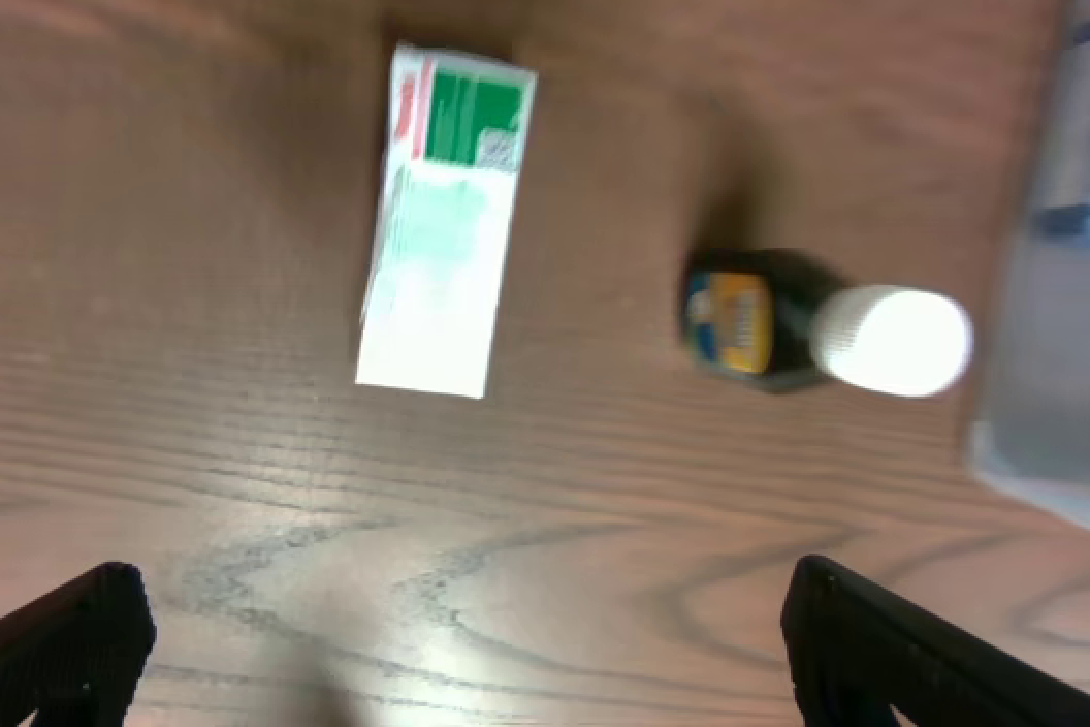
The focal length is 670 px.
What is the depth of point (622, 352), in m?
0.293
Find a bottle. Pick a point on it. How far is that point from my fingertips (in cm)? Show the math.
Where the fingertips would meet: pixel (446, 594), depth ≈ 9.5 cm
Bottle: pixel (783, 327), depth ≈ 22.5 cm
Forward = object depth - fingertip depth = 22.5 - 9.5 = 13.0 cm
Right of the fingertips ≈ 11.2 cm
Down from the fingertips ≈ -4.4 cm
Total distance = √(forward² + right² + down²) = √(13.0² + 11.2² + (-4.4)²) = 17.7 cm
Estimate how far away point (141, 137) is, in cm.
25.5
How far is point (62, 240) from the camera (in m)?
0.256
